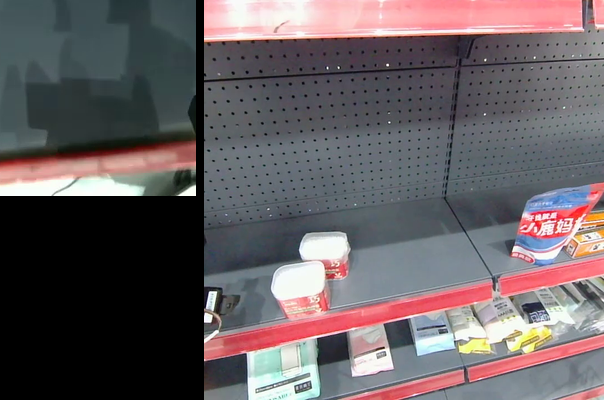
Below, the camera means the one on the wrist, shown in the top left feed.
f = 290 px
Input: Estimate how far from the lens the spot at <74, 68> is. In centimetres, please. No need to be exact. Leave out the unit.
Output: 20
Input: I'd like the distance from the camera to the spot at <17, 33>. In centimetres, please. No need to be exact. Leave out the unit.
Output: 20
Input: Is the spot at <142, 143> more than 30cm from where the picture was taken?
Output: no
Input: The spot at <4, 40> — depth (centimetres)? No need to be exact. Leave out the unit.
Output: 20
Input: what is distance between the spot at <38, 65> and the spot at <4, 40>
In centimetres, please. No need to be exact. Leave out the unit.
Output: 3
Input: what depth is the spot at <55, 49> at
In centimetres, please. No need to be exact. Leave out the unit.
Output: 20
